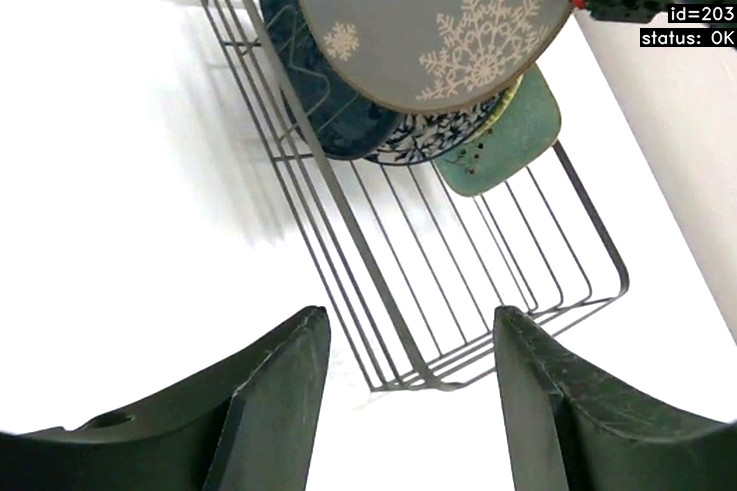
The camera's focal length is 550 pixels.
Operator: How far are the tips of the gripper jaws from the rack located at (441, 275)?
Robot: 0.347 metres
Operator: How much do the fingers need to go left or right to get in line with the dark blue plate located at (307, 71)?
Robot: left: 0.088 metres
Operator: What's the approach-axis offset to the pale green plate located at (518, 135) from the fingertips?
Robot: 0.283 metres
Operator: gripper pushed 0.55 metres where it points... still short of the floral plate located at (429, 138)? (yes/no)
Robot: no
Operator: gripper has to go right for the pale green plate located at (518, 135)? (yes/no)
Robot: yes
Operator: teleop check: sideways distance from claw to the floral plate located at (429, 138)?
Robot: right: 0.006 metres
